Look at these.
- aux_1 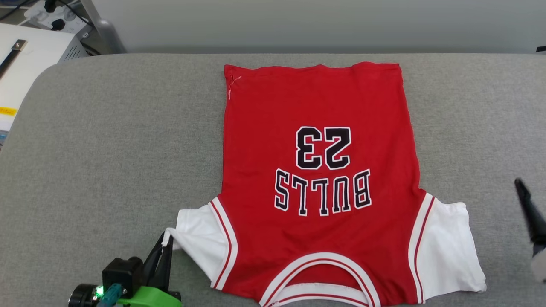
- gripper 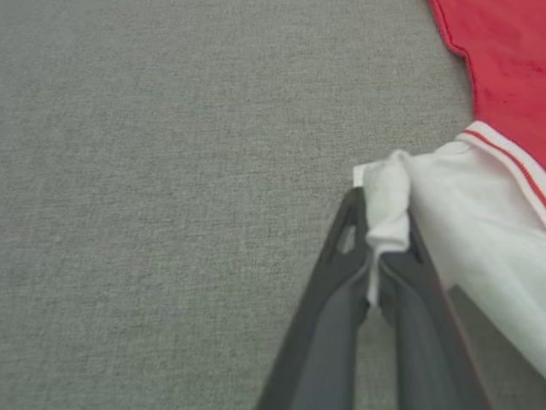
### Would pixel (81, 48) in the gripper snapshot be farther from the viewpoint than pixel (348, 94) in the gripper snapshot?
Yes

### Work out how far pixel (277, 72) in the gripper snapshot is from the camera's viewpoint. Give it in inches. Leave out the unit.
9.0

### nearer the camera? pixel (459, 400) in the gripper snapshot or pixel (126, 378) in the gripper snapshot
pixel (459, 400) in the gripper snapshot

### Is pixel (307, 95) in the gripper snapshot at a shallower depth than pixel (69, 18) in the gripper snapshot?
Yes

